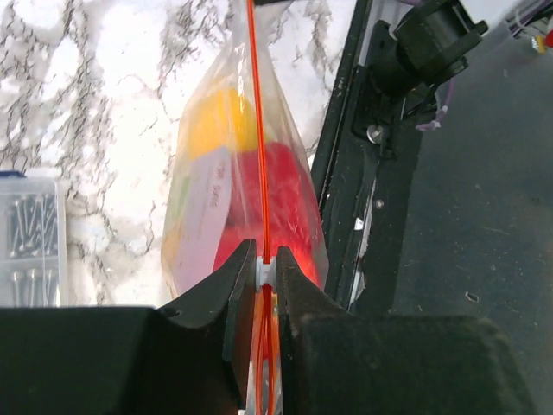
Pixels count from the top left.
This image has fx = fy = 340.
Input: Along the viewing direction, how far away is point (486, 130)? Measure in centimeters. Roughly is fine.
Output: 56 cm.
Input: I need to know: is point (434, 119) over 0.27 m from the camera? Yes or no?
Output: Yes.
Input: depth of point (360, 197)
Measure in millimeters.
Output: 444 mm.
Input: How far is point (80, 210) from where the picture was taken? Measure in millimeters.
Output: 324 mm.
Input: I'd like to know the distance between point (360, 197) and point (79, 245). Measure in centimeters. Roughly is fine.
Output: 33 cm.
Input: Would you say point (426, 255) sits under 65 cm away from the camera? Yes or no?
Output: Yes.
